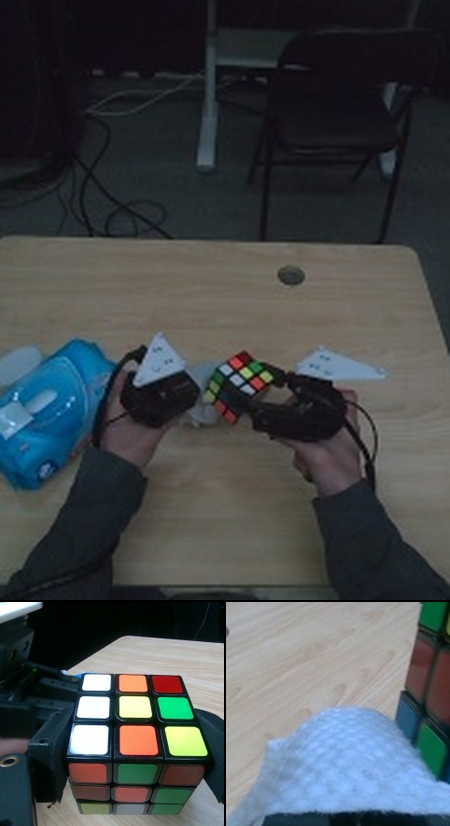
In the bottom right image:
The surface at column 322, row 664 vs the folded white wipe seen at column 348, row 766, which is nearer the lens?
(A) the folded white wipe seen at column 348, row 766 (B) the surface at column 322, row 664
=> (A)
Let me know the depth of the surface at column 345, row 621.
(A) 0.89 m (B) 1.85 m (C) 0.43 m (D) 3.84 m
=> (C)
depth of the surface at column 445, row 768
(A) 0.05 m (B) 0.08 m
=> (B)
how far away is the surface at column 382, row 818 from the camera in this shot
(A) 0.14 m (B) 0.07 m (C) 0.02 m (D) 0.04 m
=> (B)
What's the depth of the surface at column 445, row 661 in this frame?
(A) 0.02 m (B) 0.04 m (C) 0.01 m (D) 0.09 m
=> (D)
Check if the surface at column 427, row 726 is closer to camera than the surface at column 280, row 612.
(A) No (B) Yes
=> (B)
